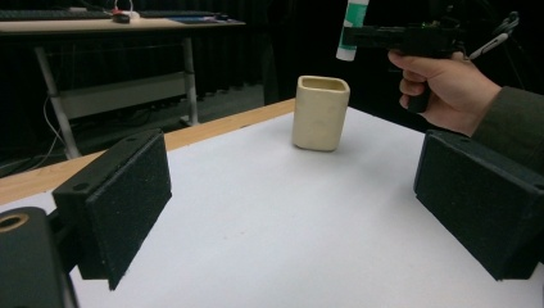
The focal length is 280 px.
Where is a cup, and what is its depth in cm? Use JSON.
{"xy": [322, 99], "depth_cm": 42.5}
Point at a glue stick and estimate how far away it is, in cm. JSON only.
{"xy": [348, 50], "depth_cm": 37.8}
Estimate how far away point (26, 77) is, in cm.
134.4
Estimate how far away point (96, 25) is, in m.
1.073
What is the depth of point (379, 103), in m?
0.989
